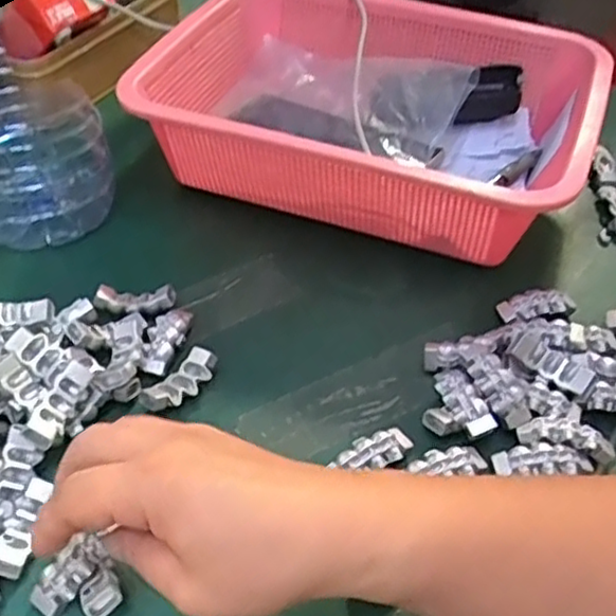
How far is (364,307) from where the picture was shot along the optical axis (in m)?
0.457

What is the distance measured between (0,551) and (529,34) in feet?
1.559

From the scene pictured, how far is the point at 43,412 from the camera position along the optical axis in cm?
35.7

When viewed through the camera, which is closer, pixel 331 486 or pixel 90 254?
pixel 331 486

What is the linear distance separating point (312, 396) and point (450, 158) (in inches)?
8.98

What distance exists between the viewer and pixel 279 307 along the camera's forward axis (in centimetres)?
45.4

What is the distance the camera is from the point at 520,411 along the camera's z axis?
384 millimetres

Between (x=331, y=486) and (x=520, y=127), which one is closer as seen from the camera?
(x=331, y=486)

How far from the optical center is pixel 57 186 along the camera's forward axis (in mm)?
483

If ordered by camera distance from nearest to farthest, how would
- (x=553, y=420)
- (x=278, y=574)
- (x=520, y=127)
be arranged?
(x=278, y=574) < (x=553, y=420) < (x=520, y=127)

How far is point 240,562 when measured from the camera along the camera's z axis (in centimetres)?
25.1

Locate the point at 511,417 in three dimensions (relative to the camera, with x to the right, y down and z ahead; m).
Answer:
(0.107, 0.058, 0.383)

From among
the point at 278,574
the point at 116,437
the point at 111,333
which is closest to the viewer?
the point at 278,574

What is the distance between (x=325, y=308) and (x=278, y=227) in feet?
0.265

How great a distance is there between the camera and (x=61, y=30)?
0.537 metres

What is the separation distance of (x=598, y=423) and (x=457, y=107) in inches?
9.52

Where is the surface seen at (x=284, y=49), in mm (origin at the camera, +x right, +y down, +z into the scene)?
(-20, -217, 615)

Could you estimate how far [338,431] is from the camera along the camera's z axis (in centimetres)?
39.0

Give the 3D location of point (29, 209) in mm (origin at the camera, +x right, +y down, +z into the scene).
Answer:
(-185, -66, 479)

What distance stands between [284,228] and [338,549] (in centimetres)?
28.6

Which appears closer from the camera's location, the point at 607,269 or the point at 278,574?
the point at 278,574

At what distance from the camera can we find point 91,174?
0.492 m

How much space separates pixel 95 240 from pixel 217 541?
0.302 m
